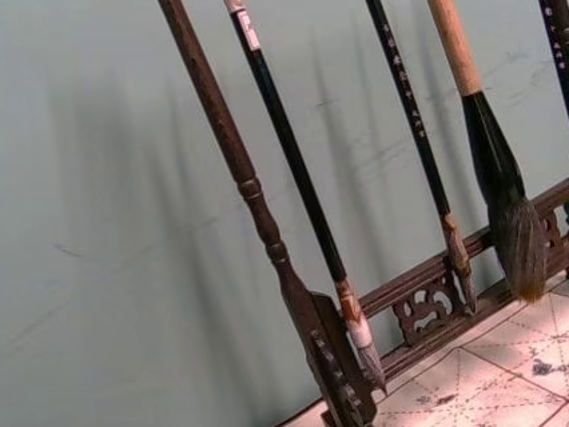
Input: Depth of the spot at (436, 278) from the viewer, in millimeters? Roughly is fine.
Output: 302 mm
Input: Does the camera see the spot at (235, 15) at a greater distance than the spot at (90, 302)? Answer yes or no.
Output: no
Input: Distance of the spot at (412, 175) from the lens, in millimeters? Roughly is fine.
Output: 410 mm
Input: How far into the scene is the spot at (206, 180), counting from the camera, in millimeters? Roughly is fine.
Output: 353 mm
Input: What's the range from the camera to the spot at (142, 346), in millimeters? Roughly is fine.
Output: 349 mm
